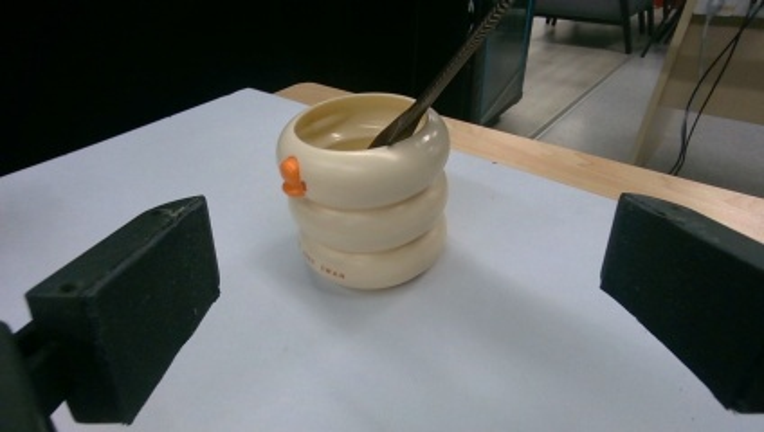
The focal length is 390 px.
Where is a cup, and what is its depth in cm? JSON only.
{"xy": [364, 193], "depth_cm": 20.5}
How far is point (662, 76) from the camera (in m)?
1.213
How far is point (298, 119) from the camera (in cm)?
23.6
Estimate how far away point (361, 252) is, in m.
0.236
